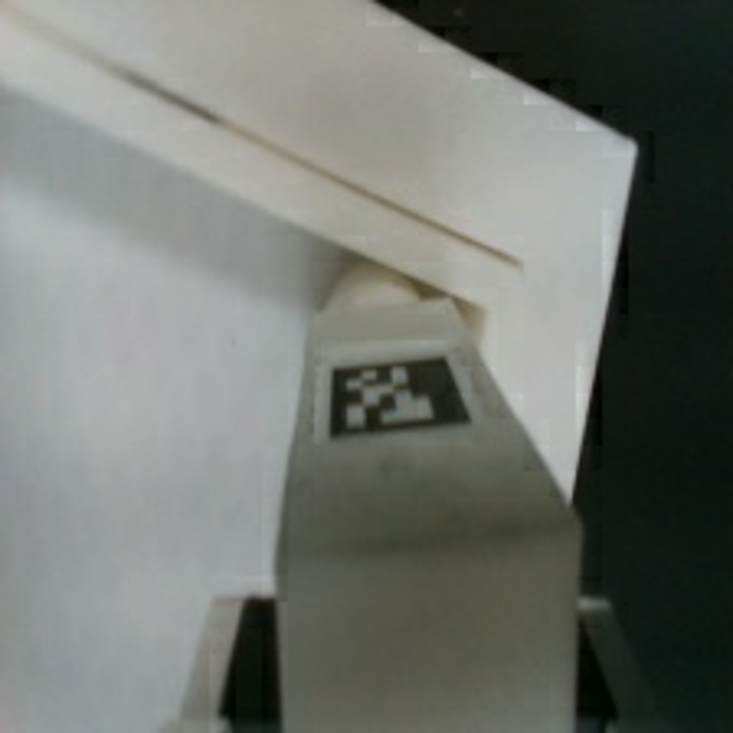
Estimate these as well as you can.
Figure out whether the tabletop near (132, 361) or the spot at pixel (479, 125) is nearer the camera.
spot at pixel (479, 125)

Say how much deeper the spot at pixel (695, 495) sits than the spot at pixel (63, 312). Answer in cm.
2.4

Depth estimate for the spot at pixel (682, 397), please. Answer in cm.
15.4

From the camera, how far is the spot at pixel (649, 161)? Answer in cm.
14.3

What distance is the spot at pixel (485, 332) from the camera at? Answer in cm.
11.6

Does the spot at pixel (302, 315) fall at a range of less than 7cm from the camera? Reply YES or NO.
NO.

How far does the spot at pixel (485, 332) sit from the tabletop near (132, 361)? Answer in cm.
9.2

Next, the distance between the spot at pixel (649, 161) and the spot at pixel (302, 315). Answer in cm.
9.8

